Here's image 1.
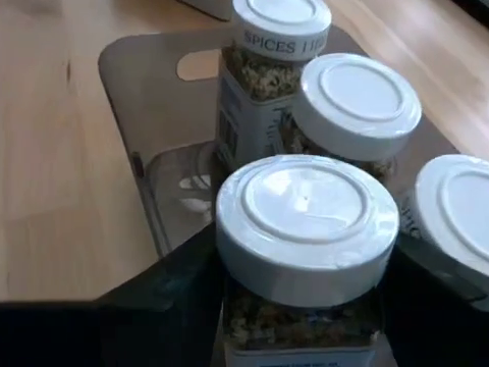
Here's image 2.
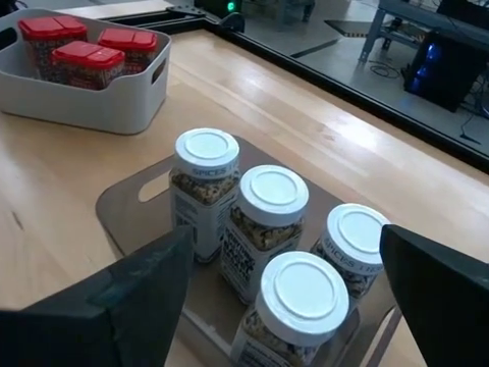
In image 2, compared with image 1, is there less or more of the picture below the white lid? less
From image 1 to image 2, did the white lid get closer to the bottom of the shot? yes
